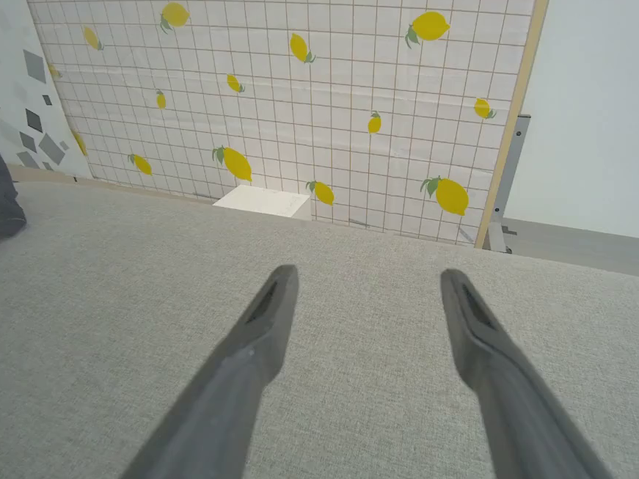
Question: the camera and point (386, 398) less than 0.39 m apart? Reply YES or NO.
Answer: YES.

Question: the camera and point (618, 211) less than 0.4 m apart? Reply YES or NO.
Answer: NO.

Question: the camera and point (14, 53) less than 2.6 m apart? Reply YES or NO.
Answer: YES.

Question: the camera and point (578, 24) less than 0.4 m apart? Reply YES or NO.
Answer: NO.

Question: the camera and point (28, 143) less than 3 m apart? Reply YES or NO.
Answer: YES.

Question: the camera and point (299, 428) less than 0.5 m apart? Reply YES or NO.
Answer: YES.

